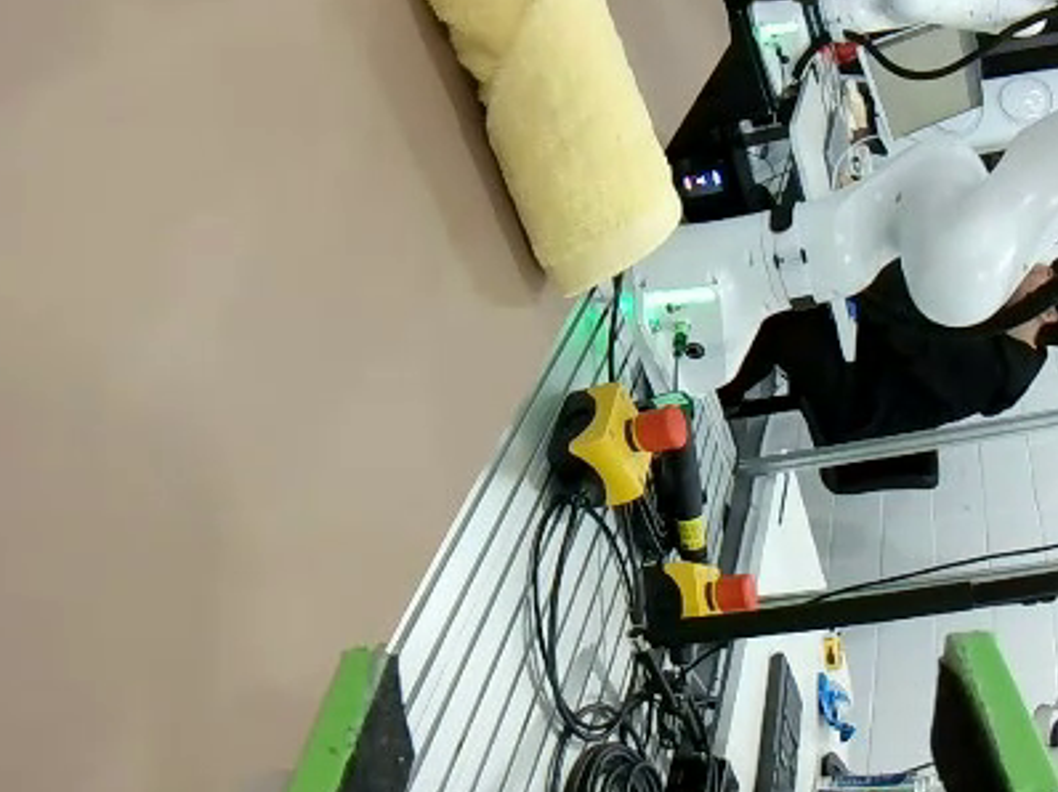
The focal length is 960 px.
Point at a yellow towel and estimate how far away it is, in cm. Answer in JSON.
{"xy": [535, 41], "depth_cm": 40.8}
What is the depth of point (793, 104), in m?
2.232
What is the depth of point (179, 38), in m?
0.268
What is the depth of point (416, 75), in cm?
40.3
